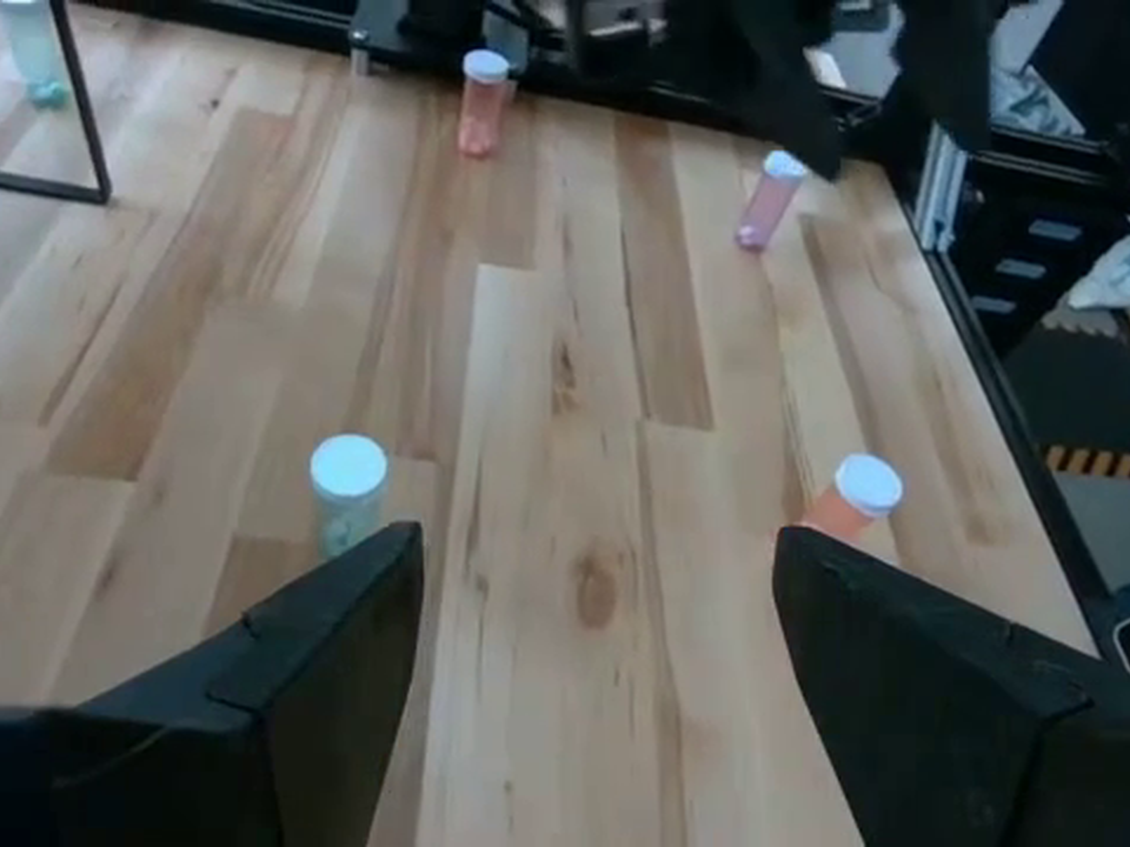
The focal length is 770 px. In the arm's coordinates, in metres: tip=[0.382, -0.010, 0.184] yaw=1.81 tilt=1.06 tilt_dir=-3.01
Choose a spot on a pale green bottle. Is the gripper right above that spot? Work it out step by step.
Pale green bottle: at (347, 490)
Spot straight below the gripper: below the picture
Error right in the picture ≈ -0.055 m
Error up in the picture ≈ 0.099 m
Picture right, in the arm's axes = (cos(yaw), sin(yaw)) = (cos(1.81), sin(1.81)) = (-0.237, 0.972)
Picture up, in the arm's axes = (-sin(yaw), cos(yaw)) = (-0.972, -0.237)
Move = error right · picture right + error up · picture up = -0.055 · (-0.237, 0.972) + 0.099 · (-0.972, -0.237) = (-0.083, -0.077) m
Goal = tip + move = (0.382, -0.010) + (-0.083, -0.077) = (0.299, -0.087) m
Length of the move = √((-0.083)² + (-0.077)²) = 0.113 m
Lined up (within 0.02 m)? 0.113 ≥ 0.02, so no
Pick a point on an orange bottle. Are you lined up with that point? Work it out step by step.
Orange bottle: at (858, 497)
Spot straight below the gripper: below the picture
Error right in the picture ≈ 0.147 m
Error up in the picture ≈ 0.125 m
Picture right, in the arm's axes = (cos(yaw), sin(yaw)) = (cos(1.81), sin(1.81)) = (-0.237, 0.972)
Picture up, in the arm's axes = (-sin(yaw), cos(yaw)) = (-0.972, -0.237)
Move = error right · picture right + error up · picture up = 0.147 · (-0.237, 0.972) + 0.125 · (-0.972, -0.237) = (-0.156, 0.113) m
Goal = tip + move = (0.382, -0.010) + (-0.156, 0.113) = (0.226, 0.103) m
Length of the move = √((-0.156)² + 0.113²) = 0.193 m
Lined up (within 0.02 m)? 0.193 ≥ 0.02, so no
